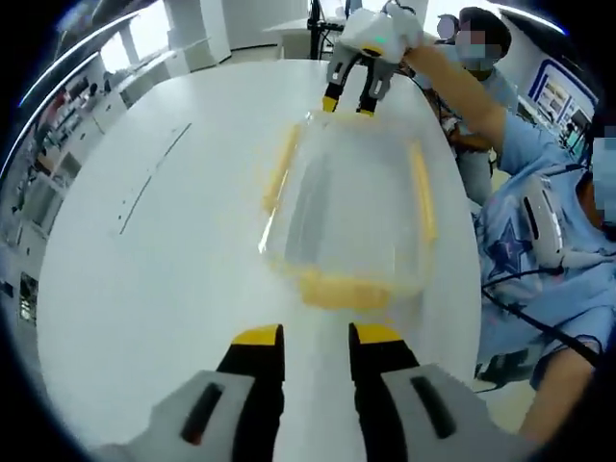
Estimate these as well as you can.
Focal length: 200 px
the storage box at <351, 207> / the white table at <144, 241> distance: 0.301 meters
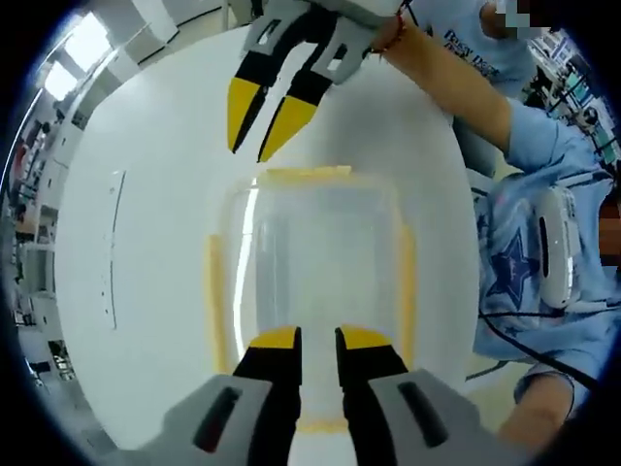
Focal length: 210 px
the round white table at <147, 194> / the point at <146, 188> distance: 0.012 meters
